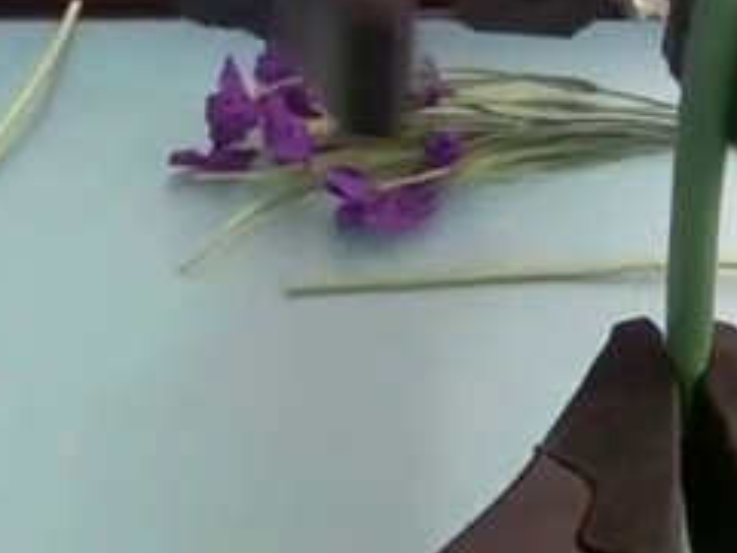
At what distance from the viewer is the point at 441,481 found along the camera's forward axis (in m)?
0.322

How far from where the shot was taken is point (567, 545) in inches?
2.40

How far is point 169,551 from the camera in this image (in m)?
0.316

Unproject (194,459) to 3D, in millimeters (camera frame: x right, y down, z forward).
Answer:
(-53, 58, 343)

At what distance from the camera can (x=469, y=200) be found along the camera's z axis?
0.441 m

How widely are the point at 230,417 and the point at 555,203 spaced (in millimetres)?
167

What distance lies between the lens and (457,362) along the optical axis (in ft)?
1.191

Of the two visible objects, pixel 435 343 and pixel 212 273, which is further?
pixel 212 273

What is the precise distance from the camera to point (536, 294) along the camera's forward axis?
0.386m

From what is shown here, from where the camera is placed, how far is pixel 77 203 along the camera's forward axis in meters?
0.465

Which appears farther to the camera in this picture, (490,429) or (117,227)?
(117,227)

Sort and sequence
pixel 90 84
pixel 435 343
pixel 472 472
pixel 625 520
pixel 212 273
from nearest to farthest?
pixel 625 520 → pixel 472 472 → pixel 435 343 → pixel 212 273 → pixel 90 84

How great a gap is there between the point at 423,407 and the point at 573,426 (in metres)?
0.272

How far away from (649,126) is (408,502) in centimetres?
23.4

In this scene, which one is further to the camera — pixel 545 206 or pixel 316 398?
pixel 545 206

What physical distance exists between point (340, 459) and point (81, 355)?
11.2 cm

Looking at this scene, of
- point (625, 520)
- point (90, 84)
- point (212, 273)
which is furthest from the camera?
point (90, 84)

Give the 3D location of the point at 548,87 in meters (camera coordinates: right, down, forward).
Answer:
(0.088, -0.092, 0.472)

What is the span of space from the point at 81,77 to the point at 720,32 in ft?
1.624

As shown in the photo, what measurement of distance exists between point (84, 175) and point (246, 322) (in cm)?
13.5

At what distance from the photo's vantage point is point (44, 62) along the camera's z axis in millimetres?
542

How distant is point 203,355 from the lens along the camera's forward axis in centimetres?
38.2

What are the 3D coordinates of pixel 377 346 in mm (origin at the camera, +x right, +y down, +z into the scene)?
(5, 26, 375)
